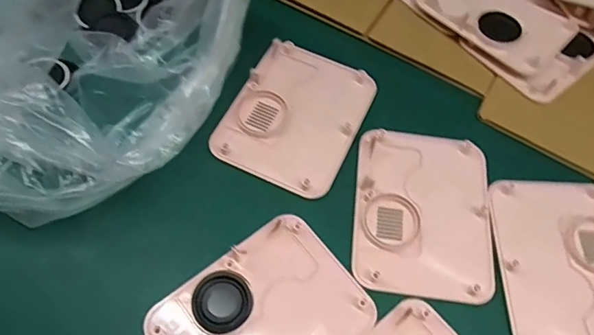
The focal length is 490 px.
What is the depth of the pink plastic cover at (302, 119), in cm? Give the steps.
Edge pixels: (322, 56), (262, 179)
Actual size ≈ 10.7 cm
Apparent size = √((322 - 262)² + (179 - 56)²) = 137 px
Depth = focal length · actual size / apparent size = 490 · 10.7 / 137 = 38.3 cm
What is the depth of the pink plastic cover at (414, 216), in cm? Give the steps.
Edge pixels: (420, 134), (420, 297)
Actual size ≈ 11.7 cm
Apparent size = 297 - 134 = 163 px
Depth = focal length · actual size / apparent size = 490 · 11.7 / 163 = 35.2 cm
